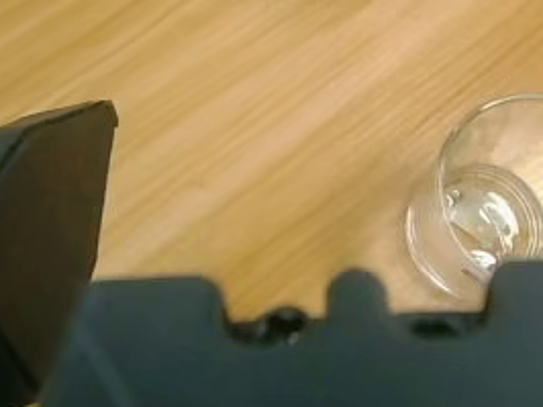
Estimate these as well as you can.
From the camera's point of view, is the spot at pixel [350, 103] more than 57 cm away? Yes or no? -> no
Can you tell how far the spot at pixel [145, 133] is from the camera? -> 29.8 cm
How far off is the spot at pixel [262, 307] from whoever took this picture? -> 28.0 cm
Looking at this photo, what's the depth of the spot at pixel [237, 136]? -> 29.6 cm
